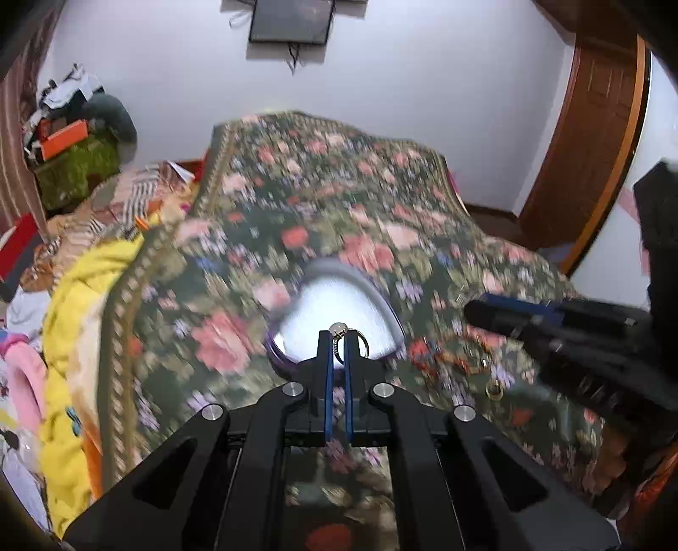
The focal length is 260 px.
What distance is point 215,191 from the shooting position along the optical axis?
450 mm

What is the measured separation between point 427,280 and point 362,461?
0.612ft

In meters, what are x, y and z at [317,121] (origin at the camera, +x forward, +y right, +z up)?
(0.727, -0.073, 0.480)

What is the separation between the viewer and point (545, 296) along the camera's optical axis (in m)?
0.253

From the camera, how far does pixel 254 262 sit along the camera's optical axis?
0.838ft

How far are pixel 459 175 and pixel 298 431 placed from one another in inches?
79.82

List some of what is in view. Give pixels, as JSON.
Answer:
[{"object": "floral bedspread", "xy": [321, 204]}, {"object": "yellow blanket", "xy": [84, 322]}, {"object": "gold band", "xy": [493, 390]}, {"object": "heart-shaped purple box", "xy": [339, 316]}]

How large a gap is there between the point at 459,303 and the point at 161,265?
0.324 metres

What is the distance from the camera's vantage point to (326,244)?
10.61 inches

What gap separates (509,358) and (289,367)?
220 mm

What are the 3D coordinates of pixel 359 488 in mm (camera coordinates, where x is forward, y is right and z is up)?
(122, 12, -135)

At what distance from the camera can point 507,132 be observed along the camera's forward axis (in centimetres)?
145.8

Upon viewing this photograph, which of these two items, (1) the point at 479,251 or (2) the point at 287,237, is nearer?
(2) the point at 287,237

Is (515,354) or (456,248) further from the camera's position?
(456,248)

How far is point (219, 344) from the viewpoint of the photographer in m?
0.183

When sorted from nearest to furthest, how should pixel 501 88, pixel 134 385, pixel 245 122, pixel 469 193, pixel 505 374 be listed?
pixel 134 385
pixel 505 374
pixel 245 122
pixel 501 88
pixel 469 193

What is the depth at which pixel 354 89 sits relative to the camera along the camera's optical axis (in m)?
1.194

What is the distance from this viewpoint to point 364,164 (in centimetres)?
65.2
